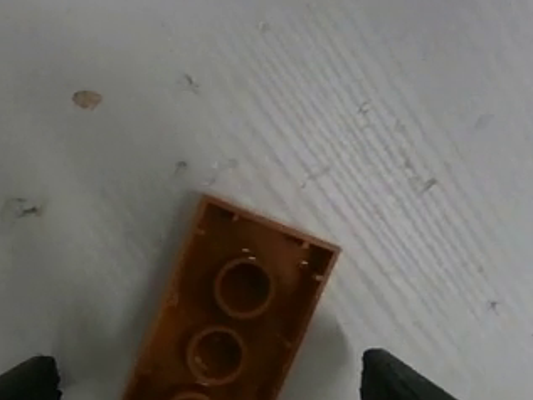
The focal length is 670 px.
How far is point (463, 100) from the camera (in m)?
0.150
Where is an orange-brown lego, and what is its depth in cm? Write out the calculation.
Position in the image: (249, 276)
Edges: (151, 328), (282, 380)
Size in the image = sqrt((282 - 151)**2 + (380 - 328)**2) = 141 px
Actual size ~ 3.2 cm
Depth = focal length * actual size / size in the image = 670 * 3.2 / 141 = 15.2 cm
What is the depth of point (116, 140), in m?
0.142
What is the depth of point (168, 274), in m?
0.150
